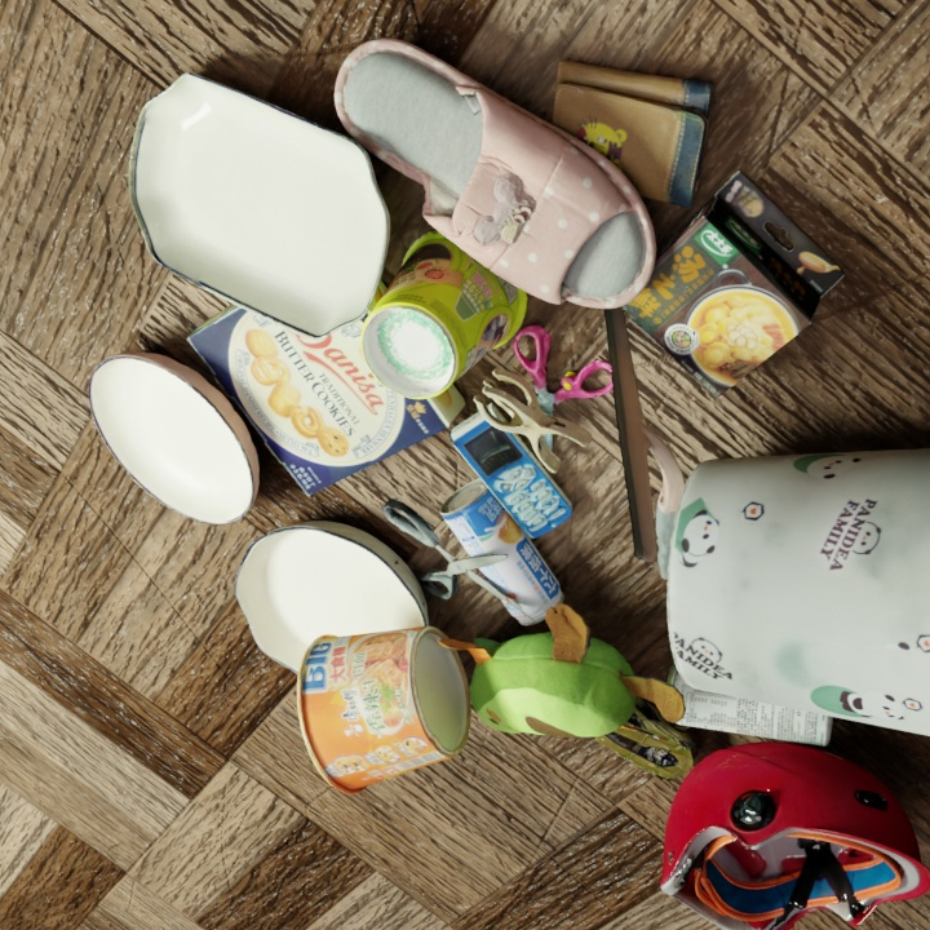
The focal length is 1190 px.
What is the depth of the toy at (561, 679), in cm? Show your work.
Opposite edges: (441, 640), (683, 713)
Real span across the view ≈ 22.6 cm
Span in pixels = √((683 − 441)² + (713 − 640)²) = 253 px
Depth = focal length × real span ÷ span in pixels = 1190 × 22.6 ÷ 253 = 106.3 cm
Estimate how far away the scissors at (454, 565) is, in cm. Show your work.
Opposite edges: (383, 506), (541, 619)
Real span across the view ≈ 17.7 cm
Span in pixels = √((541 − 383)² + (619 − 506)²) = 194 px
Depth = focal length × real span ÷ span in pixels = 1190 × 17.7 ÷ 194 = 108.6 cm
